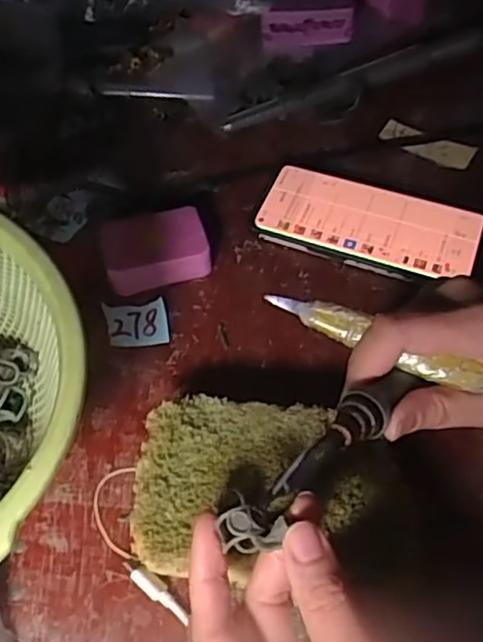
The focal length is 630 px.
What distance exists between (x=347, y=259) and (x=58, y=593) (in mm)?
279

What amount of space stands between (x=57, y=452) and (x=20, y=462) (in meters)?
0.067

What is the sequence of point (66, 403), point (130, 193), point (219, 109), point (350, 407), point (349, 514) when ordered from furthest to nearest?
point (219, 109) > point (130, 193) > point (349, 514) > point (350, 407) > point (66, 403)

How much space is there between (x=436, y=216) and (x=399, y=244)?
1.68 inches

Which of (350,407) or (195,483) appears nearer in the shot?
(350,407)

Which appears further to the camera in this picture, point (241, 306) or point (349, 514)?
point (241, 306)

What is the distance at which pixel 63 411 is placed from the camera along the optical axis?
0.255 m

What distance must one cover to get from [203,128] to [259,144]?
0.051 meters

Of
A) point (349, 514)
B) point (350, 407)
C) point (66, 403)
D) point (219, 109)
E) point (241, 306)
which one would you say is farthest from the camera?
point (219, 109)

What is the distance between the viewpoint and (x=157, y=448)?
33.3 centimetres

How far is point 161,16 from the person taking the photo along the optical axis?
593mm

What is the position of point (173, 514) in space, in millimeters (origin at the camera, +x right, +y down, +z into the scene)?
(-33, 95, 311)

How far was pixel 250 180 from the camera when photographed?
505 millimetres

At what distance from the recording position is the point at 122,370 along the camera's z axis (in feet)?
1.326

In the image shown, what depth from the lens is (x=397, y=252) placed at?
0.446m

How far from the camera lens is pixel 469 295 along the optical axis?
30.9 centimetres

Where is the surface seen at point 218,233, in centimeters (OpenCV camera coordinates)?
(-1.7, -6.6, 47.3)

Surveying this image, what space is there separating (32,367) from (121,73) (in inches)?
13.95

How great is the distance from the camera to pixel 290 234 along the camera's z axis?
46.2 cm

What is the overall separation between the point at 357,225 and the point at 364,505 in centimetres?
21.4

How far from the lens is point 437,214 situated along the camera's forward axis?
1.537ft

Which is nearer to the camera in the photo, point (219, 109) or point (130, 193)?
point (130, 193)

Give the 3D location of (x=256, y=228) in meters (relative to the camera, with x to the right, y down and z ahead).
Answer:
(0.011, -0.068, 0.464)
